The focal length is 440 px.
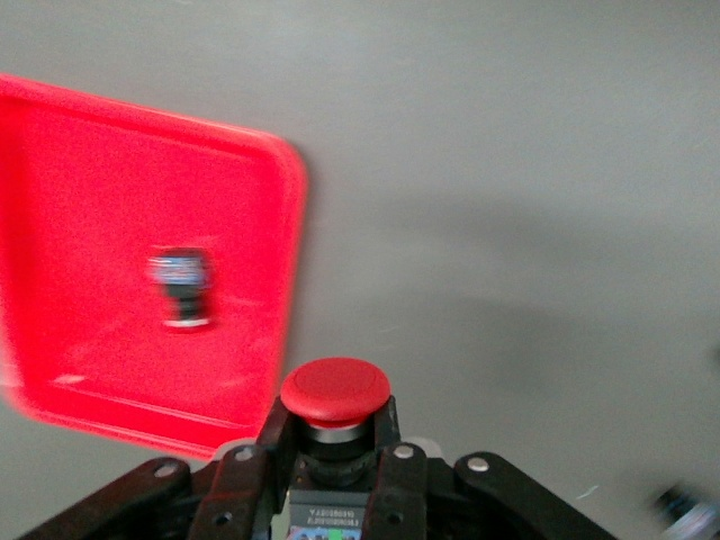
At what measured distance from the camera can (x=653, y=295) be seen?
14.52 inches

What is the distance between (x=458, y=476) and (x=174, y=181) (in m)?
0.338

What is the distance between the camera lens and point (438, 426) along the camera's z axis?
1.448 ft

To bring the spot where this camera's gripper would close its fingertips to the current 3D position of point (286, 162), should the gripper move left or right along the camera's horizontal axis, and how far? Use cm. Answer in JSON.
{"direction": "left", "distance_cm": 5.1}

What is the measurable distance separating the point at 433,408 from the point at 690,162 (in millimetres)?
301

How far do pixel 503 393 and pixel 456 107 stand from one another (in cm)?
26.5

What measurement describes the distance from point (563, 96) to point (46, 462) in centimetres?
65.9

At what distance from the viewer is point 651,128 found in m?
0.321

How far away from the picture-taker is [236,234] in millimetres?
377

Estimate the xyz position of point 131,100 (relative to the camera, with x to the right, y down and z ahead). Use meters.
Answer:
(-0.185, -0.138, 0.344)

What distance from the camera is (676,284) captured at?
363 millimetres

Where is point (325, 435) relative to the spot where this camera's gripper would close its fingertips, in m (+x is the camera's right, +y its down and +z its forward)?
(-0.003, -0.007, -0.015)

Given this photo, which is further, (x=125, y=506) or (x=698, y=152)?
(x=698, y=152)

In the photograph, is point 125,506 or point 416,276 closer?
point 125,506

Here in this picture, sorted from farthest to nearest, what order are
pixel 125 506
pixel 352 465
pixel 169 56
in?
pixel 169 56 > pixel 352 465 > pixel 125 506

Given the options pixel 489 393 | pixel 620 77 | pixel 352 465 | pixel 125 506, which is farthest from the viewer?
pixel 489 393

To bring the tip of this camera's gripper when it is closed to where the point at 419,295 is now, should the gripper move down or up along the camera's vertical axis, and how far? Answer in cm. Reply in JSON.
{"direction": "up", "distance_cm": 4.4}

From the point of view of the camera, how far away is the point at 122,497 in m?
0.100

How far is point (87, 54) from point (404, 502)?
0.395 m

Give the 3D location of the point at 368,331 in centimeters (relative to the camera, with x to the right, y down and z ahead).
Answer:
(0.5, 5.2, 40.6)

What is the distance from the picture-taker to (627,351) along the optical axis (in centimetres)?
39.1

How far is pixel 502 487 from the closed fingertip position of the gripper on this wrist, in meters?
0.077

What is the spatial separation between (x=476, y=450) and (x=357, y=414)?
0.352 m

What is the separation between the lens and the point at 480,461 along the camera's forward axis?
0.361 feet

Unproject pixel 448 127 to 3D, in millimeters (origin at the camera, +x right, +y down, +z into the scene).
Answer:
(65, -113, 333)

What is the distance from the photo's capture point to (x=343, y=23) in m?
0.312
